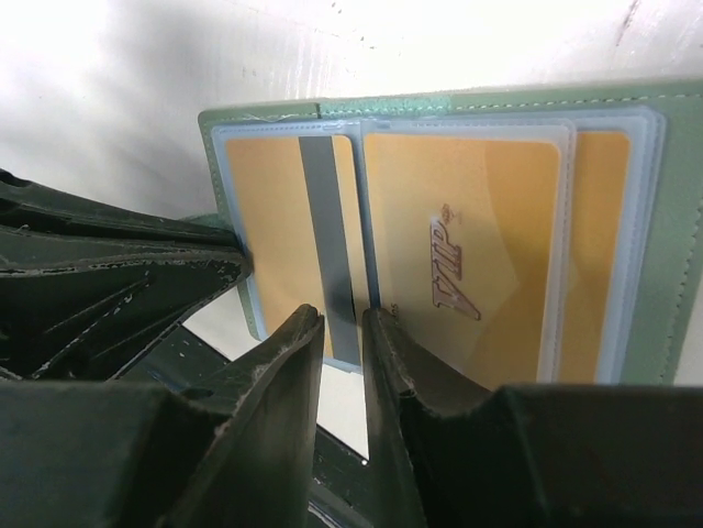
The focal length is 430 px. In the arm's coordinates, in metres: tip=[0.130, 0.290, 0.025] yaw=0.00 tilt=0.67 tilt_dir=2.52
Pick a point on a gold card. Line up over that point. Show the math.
Gold card: pixel (462, 208)
Going straight down, the gripper lands at: (358, 299)
Offset right in the image ≈ 0.034 m
Offset up in the image ≈ 0.043 m
Image right, in the arm's axes = (cos(yaw), sin(yaw)) = (cos(0.00), sin(0.00)) = (1.000, 0.000)
Image up, in the arm's axes = (-sin(yaw), cos(yaw)) = (0.000, 1.000)
Move = offset right · image right + offset up · image up = 0.034 · (1.000, 0.000) + 0.043 · (0.000, 1.000) = (0.034, 0.043) m
New position = tip + move = (0.130, 0.290) + (0.034, 0.043) = (0.164, 0.333) m
Distance to move = √(0.034² + 0.043²) = 0.055 m
Lined up already (within 0.02 m)? 0.055 ≥ 0.02, so no
